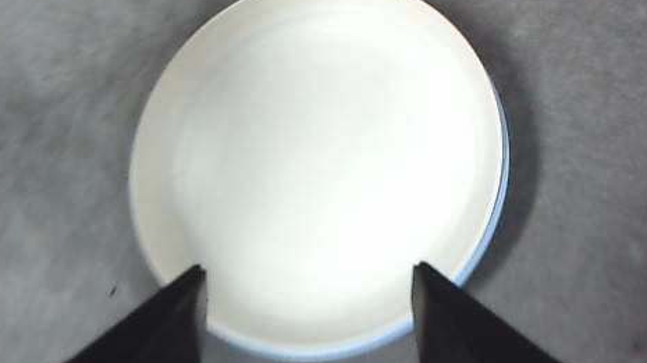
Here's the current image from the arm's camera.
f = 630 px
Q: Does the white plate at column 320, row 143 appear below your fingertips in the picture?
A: no
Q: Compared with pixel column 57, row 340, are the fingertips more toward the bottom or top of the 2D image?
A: top
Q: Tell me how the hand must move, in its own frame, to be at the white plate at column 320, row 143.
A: right by 8 mm, down by 61 mm, forward by 223 mm
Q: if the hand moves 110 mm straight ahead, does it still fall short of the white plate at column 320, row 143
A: yes
